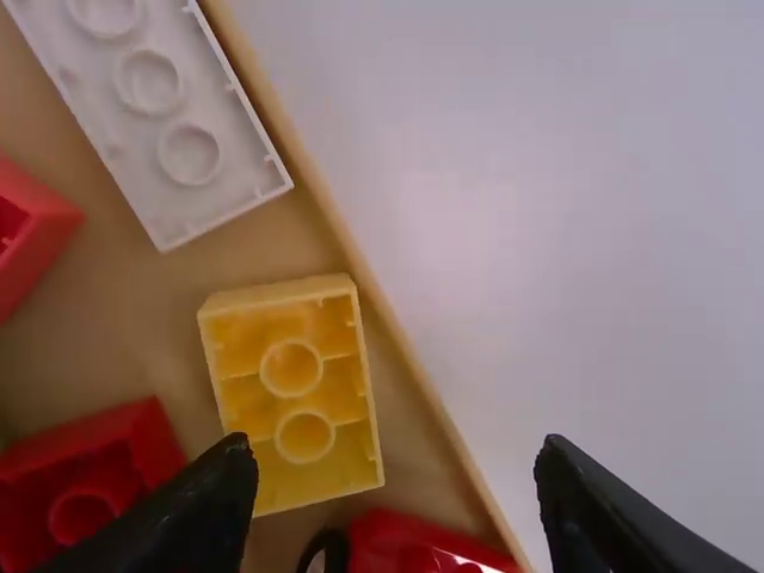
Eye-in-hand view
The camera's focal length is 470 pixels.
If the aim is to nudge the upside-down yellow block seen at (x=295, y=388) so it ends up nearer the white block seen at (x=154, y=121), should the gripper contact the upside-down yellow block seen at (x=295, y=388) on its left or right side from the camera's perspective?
Right.

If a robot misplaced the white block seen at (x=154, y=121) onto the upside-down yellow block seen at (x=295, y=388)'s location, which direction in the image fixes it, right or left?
Left.

